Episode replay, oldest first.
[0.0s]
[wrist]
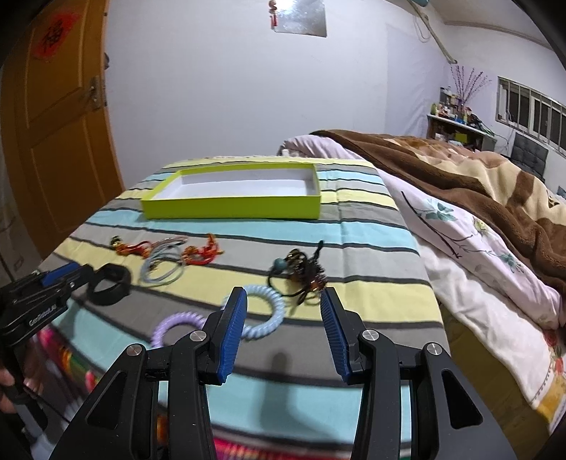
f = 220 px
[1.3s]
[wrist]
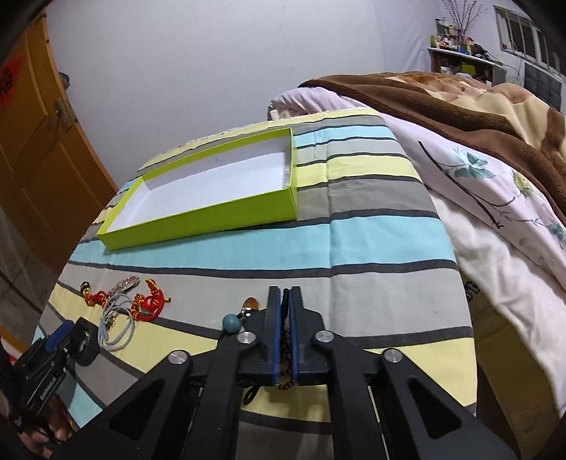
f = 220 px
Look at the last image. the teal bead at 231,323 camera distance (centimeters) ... 13
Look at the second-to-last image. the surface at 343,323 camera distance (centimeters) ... 8
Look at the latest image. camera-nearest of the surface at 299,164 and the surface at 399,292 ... surface at 399,292
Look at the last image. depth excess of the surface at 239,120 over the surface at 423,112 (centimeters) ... 82
